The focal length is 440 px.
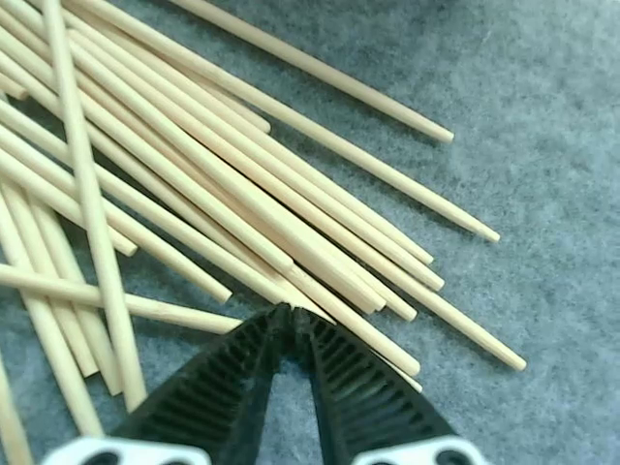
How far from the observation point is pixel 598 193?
181 millimetres

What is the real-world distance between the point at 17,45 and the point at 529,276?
193 millimetres

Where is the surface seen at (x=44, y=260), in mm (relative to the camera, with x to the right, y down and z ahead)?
(-83, 8, 131)

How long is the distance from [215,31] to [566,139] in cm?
14.8

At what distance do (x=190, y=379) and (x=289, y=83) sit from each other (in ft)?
0.373

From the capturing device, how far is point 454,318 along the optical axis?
0.499 feet

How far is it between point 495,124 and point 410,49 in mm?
46

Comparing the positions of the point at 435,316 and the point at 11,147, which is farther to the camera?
the point at 435,316

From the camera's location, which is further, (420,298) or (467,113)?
(467,113)

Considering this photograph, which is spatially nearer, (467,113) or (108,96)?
(108,96)

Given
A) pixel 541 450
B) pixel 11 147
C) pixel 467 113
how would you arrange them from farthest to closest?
pixel 467 113 → pixel 541 450 → pixel 11 147

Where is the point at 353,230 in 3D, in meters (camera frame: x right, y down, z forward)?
(0.011, -0.001, 0.152)

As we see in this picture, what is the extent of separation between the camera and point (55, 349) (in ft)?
0.416

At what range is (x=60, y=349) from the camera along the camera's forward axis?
127mm

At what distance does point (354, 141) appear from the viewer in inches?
6.47

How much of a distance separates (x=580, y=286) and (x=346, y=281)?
0.312 feet

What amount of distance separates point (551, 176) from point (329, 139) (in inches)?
3.68

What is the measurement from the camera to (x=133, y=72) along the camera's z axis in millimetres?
147

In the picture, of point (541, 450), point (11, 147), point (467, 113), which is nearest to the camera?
point (11, 147)

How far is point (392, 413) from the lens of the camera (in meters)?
0.086

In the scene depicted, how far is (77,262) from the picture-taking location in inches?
5.36

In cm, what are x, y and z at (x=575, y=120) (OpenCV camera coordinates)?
(10.9, -4.8, 18.7)

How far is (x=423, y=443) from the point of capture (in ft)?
0.256
